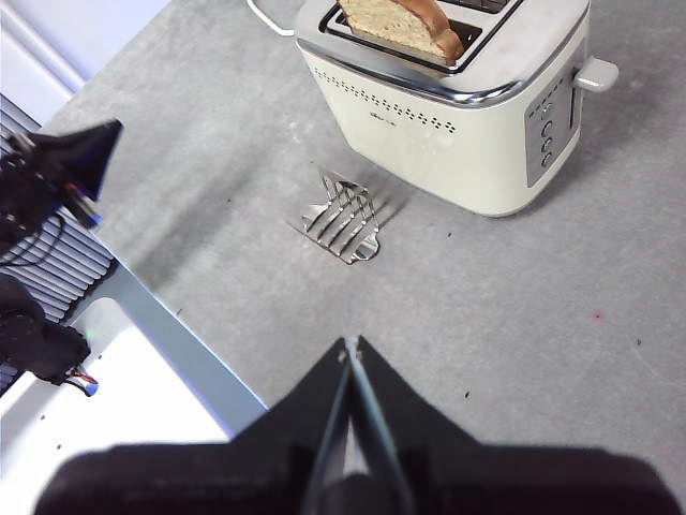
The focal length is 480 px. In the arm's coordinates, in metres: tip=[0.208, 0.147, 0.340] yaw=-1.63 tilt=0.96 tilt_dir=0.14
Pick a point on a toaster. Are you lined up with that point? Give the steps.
Toaster: pixel (479, 129)
Where the gripper would land if lowered straight down: (459, 502)
Gap right in the image ≈ 0.055 m
Gap up in the image ≈ 0.239 m
Image right, in the arm's axes = (cos(yaw), sin(yaw)) = (cos(-1.63), sin(-1.63)) = (-0.059, -0.998)
Image up, in the arm's axes = (-sin(yaw), cos(yaw)) = (0.998, -0.059)
Move = gap right · image right + gap up · image up = 0.055 · (-0.059, -0.998) + 0.239 · (0.998, -0.059) = (0.235, -0.069) m
Goal = tip + move = (0.208, 0.147) + (0.235, -0.069) = (0.443, 0.078) m
Length of the move = √(0.235² + (-0.069)²) = 0.245 m
Lined up (within 0.02 m)? 0.245 ≥ 0.02, so no
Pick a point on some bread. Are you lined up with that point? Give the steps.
Bread: pixel (408, 26)
Where the gripper would land if lowered straight down: (459, 502)
Gap right in the image ≈ 0.013 m, after correcting for the viewing angle (in raw pixels, the point is left of the landing spot)
Gap up in the image ≈ 0.297 m
Image right, in the arm's axes = (cos(yaw), sin(yaw)) = (cos(-1.63), sin(-1.63)) = (-0.059, -0.998)
Image up, in the arm's axes = (-sin(yaw), cos(yaw)) = (0.998, -0.059)
Move = gap right · image right + gap up · image up = 0.013 · (-0.059, -0.998) + 0.297 · (0.998, -0.059) = (0.296, -0.030) m
Goal = tip + move = (0.208, 0.147) + (0.296, -0.030) = (0.504, 0.117) m
Length of the move = √(0.296² + (-0.030)²) = 0.298 m
Lined up (within 0.02 m)? 0.298 ≥ 0.02, so no
